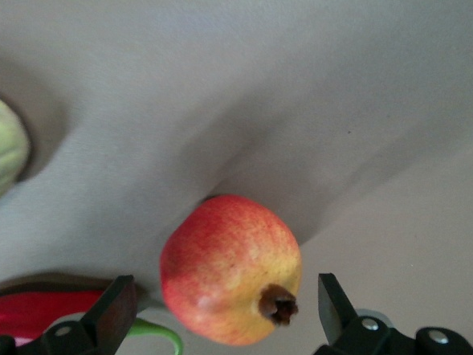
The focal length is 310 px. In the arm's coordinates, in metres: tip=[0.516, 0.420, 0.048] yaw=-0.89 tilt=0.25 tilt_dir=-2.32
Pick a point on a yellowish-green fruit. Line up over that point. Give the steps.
Yellowish-green fruit: at (9, 142)
Going straight down, the gripper lands at: (227, 280)
Gap right in the image ≈ -0.112 m
Gap up in the image ≈ 0.070 m
Image right, in the arm's axes = (cos(yaw), sin(yaw)) = (cos(-0.89), sin(-0.89)) = (0.629, -0.777)
Image up, in the arm's axes = (-sin(yaw), cos(yaw)) = (0.777, 0.629)
Move = gap right × image right + gap up × image up = -0.112 × (0.629, -0.777) + 0.070 × (0.777, 0.629) = (-0.016, 0.131) m
Target = tip + move = (0.516, 0.420) + (-0.016, 0.131) = (0.500, 0.551) m
Distance to move = √((-0.016)² + 0.131²) = 0.132 m
Lined up before moving (within 0.02 m)? 0.132 ≥ 0.02, so no
